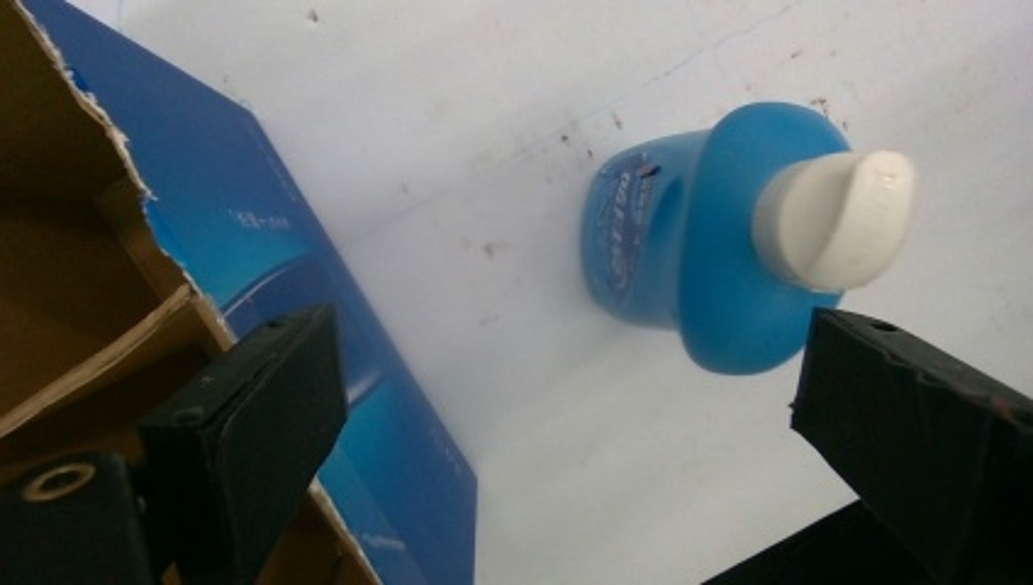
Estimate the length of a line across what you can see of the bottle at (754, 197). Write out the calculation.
True span ≈ 7.5 cm
Edges: (682, 343), (800, 107)
Apparent span = √((800 - 682)² + (343 - 107)²) = 264 px
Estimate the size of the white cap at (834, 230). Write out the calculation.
True span ≈ 3.1 cm
Edges: (834, 154), (834, 291)
Apparent span = 291 - 154 = 137 px
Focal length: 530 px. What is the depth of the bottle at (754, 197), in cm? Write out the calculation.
Distance from the camera = focal length · true span / apparent span = 530 · 7.5 / 264 = 15.1 cm
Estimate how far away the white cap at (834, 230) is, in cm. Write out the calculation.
Distance from the camera = focal length · true span / apparent span = 530 · 3.1 / 137 = 12.0 cm
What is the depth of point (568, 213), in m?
0.306
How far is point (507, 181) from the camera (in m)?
0.301
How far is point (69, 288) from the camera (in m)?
0.233
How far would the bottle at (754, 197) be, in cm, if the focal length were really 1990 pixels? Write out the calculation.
Distance from the camera = focal length · true span / apparent span = 1990 · 7.5 / 264 = 56.5 cm
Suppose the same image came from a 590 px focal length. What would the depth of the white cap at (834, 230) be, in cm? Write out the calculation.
Distance from the camera = focal length · true span / apparent span = 590 · 3.1 / 137 = 13.4 cm
